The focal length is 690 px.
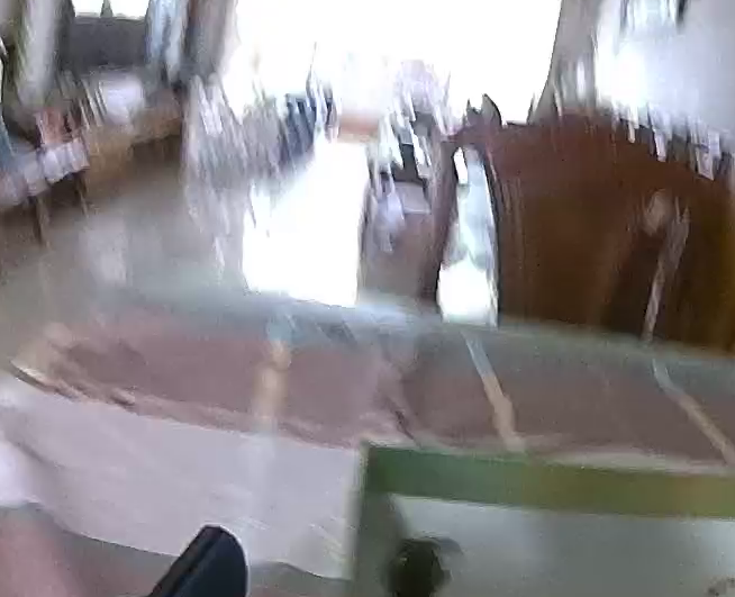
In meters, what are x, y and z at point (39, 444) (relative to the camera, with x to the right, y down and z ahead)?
(-0.238, 0.097, 0.446)

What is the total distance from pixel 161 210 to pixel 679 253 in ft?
11.190

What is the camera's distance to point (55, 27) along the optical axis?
12.021ft

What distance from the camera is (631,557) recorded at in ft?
1.259

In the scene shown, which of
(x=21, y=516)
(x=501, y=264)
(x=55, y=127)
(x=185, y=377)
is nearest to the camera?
(x=21, y=516)

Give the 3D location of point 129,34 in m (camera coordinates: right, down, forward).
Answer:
(-1.800, -1.884, 4.569)

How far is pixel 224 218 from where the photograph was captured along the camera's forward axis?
3912mm

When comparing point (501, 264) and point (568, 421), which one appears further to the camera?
point (501, 264)

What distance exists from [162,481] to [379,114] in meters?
5.323

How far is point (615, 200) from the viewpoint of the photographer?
101.7 centimetres

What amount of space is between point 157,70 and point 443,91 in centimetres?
231.2

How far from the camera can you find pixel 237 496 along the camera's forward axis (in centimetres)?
43.3

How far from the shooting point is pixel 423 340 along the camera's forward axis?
698 mm

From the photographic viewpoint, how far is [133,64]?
15.614 ft

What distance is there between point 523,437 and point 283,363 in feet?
0.719

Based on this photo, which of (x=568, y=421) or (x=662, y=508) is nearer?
(x=662, y=508)

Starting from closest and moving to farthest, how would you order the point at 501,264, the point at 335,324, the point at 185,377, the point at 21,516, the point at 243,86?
the point at 21,516 < the point at 185,377 < the point at 335,324 < the point at 501,264 < the point at 243,86

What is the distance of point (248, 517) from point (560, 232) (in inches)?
30.11

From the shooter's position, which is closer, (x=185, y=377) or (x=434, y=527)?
(x=434, y=527)

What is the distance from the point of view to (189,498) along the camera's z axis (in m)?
0.422

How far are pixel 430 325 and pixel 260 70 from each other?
521.4cm

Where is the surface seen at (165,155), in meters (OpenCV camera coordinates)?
(-1.490, -1.021, 4.803)

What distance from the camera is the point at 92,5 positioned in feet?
13.035
